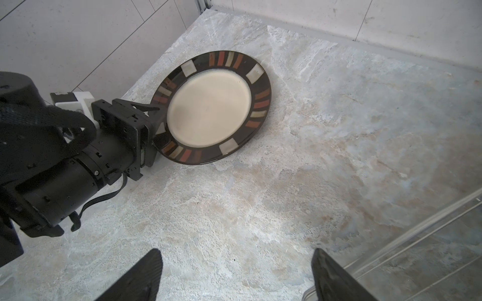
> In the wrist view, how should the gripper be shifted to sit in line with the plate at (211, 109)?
Slide 3.4 centimetres left and 2.9 centimetres up.
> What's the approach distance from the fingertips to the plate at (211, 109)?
Something like 25.2 centimetres.
